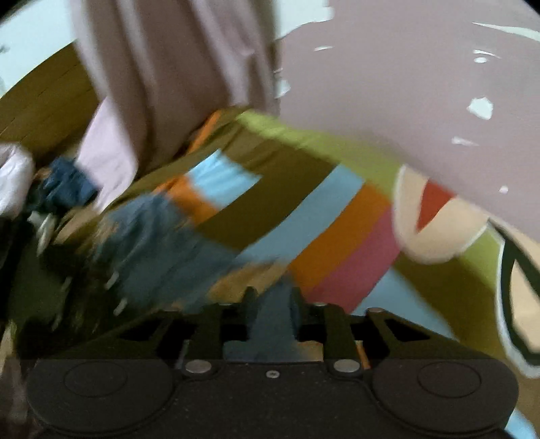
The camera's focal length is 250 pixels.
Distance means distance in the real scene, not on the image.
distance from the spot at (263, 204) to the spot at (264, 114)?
18.1cm

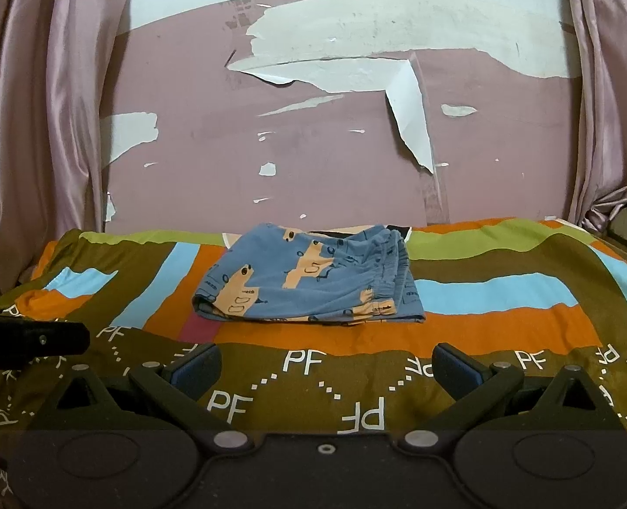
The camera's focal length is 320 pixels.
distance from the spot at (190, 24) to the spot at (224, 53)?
9.7cm

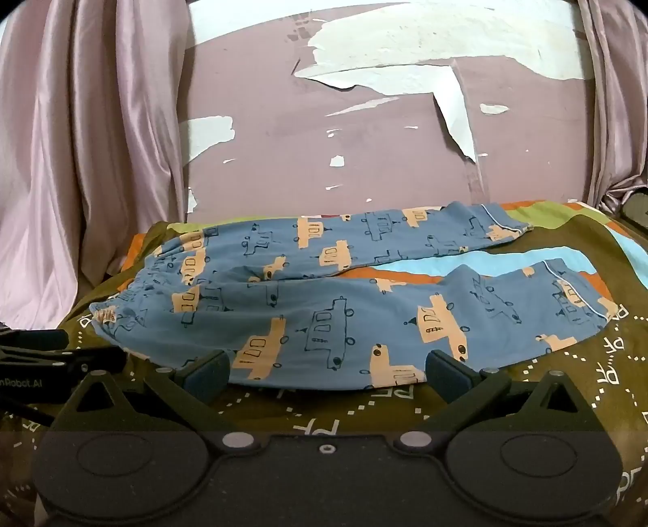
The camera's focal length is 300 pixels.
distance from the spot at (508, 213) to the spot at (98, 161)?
79.7cm

